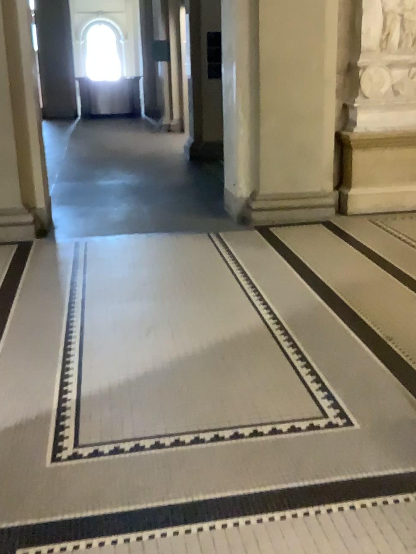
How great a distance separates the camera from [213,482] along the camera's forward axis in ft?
8.23

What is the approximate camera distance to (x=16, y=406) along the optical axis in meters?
3.07

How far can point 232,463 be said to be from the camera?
2615 millimetres

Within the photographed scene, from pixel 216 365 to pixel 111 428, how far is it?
2.36 feet

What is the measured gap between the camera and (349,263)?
16.0 ft

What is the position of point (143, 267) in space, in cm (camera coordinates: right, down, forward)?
(-46, -7, 490)

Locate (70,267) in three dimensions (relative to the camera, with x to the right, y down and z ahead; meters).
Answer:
(-1.00, -0.08, 4.99)

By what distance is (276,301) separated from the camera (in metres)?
4.21

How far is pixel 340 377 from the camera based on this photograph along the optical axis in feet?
10.6

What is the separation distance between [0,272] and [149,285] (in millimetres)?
1214

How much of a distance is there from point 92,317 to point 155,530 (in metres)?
1.93

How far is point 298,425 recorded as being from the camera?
2851mm

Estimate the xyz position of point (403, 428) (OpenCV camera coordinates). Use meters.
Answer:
(0.79, 0.61, 2.80)

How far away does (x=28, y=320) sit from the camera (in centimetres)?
403

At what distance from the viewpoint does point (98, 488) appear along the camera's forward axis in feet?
8.16

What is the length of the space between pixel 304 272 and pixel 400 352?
1329mm

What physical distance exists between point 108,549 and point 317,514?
2.26 ft
